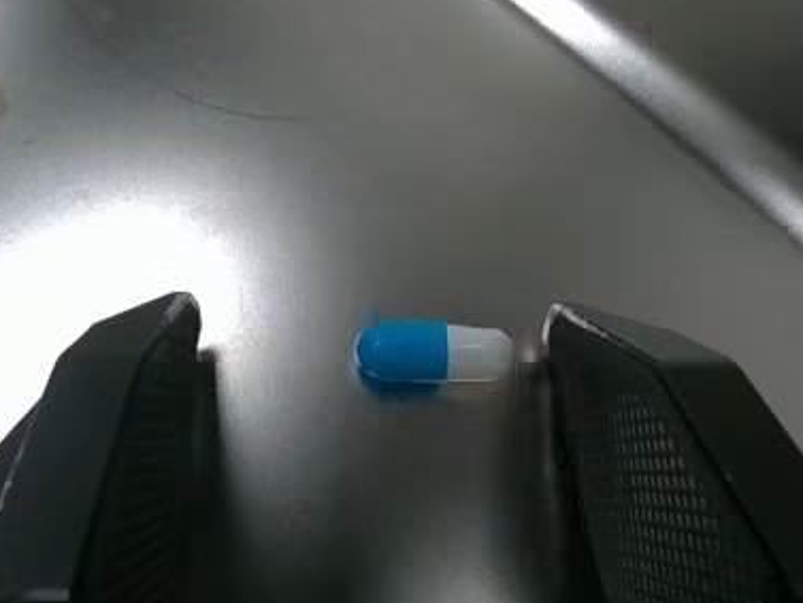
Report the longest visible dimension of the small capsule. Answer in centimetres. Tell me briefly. Estimated 2.0 cm.
